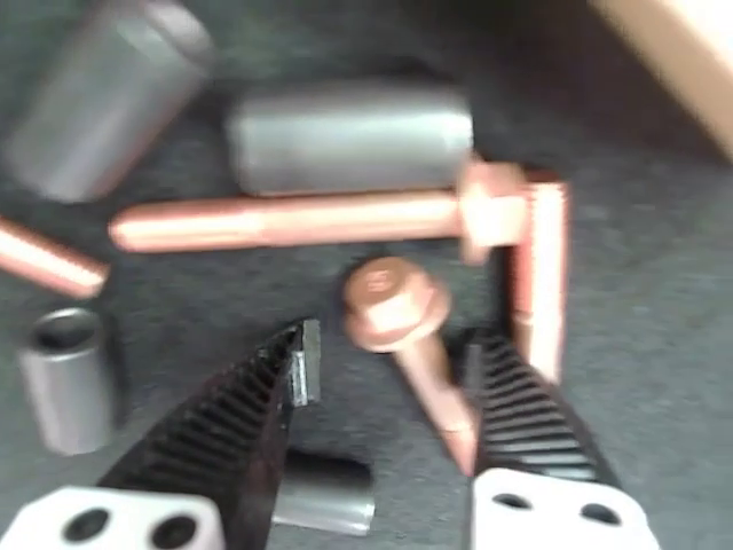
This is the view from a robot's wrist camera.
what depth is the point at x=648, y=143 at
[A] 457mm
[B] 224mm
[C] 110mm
C

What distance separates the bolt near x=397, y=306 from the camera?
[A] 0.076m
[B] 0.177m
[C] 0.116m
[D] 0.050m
C

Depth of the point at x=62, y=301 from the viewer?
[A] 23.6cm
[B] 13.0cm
B

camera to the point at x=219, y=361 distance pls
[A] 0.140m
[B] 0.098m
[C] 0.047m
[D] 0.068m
A

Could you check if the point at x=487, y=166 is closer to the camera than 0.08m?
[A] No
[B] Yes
A

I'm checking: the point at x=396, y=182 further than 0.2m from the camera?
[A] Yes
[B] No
B

